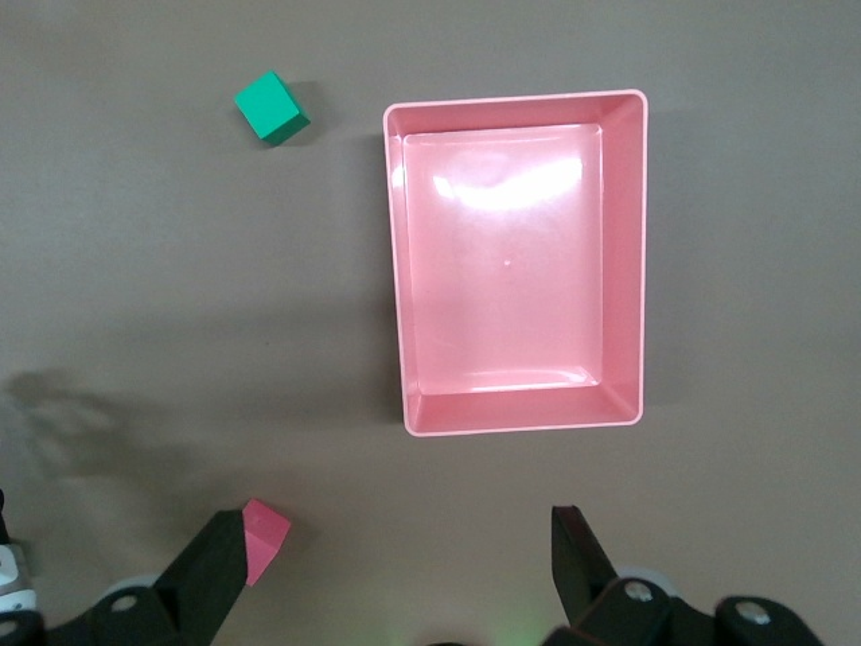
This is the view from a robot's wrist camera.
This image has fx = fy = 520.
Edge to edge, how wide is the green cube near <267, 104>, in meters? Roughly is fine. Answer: 0.05 m
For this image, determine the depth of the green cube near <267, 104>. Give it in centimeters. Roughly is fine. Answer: 51 cm
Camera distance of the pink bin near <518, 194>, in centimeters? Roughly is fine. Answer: 58 cm
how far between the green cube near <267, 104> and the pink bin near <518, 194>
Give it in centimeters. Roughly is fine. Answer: 28 cm
